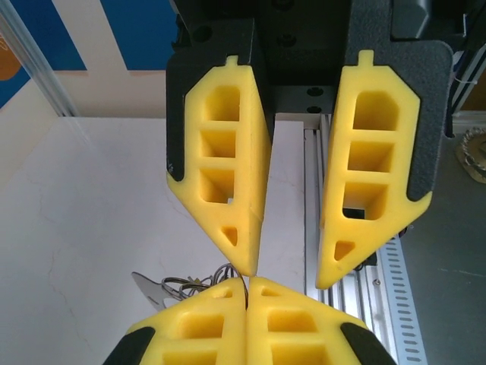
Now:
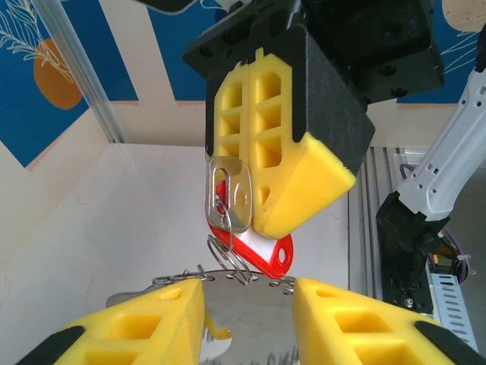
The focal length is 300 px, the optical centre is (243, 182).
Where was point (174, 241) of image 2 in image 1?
[136, 216]
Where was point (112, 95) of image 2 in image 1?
[56, 64]
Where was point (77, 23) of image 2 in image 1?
out of view
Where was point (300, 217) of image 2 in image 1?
moved
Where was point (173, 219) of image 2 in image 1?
[134, 194]
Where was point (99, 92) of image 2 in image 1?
[40, 61]
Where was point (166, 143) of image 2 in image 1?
[121, 115]
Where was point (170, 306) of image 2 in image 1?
on the gripper
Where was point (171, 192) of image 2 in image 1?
[131, 166]
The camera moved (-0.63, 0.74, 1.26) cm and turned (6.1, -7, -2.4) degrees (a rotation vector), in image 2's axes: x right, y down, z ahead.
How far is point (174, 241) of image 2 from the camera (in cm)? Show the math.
In image 1: (136, 216)
Lens distortion: small
With the camera's turn undone = (136, 216) rotated by (-6.1, 7, 2.4) degrees = (172, 243)
Disparity in x = 172 - 174 = -2 px, too small to triangulate
Estimated depth ≈ 62.6 cm
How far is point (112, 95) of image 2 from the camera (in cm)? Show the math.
In image 1: (56, 64)
Lens distortion: small
With the camera's turn undone = (56, 64) rotated by (-6.1, 7, 2.4) degrees = (113, 99)
Disparity in y = 99 - 95 = 4 px, too small to triangulate
Estimated depth ≈ 83.4 cm
